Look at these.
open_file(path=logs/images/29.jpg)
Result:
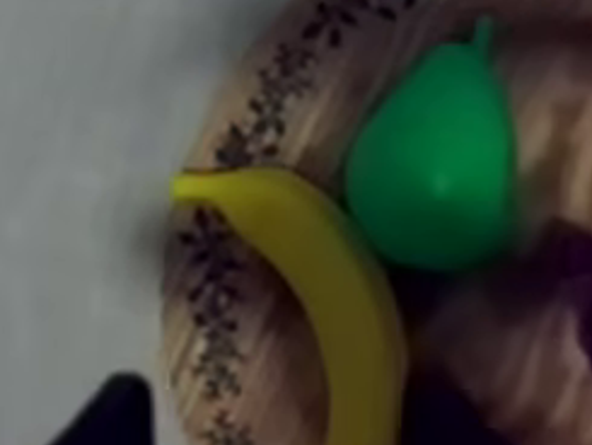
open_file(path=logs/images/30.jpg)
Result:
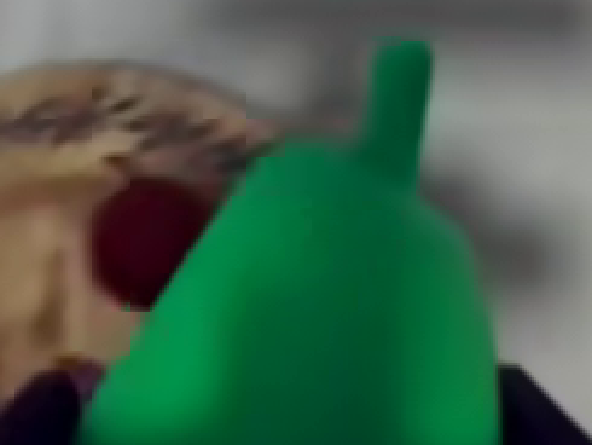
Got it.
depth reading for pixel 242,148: 377 mm
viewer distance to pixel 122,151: 387 mm
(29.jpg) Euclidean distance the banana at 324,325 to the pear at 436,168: 71 mm
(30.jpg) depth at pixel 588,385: 371 mm
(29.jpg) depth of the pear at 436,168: 318 mm
